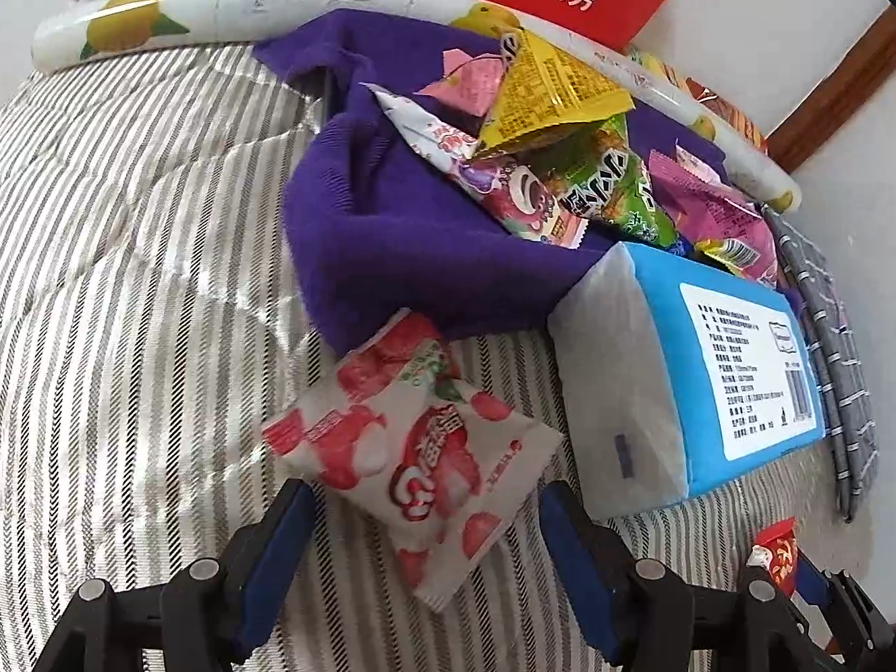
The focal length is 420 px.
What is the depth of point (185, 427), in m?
0.116
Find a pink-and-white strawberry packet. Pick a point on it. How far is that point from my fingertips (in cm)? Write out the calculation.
Where the fingertips would meet: at (425, 487), depth ≈ 13.1 cm
Pink-and-white strawberry packet: at (414, 445), depth ≈ 11.5 cm
Forward = object depth − fingertip depth = 11.5 − 13.1 = -1.6 cm
Right of the fingertips ≈ -0.3 cm
Down from the fingertips ≈ -1.6 cm
Total distance = √(forward² + right² + down²) = √((-1.6)² + (-0.3)² + (-1.6)²) = 2.3 cm
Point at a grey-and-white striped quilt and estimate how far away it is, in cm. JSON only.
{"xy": [97, 290], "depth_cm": 11.9}
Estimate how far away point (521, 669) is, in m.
0.118
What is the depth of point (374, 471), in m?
0.107
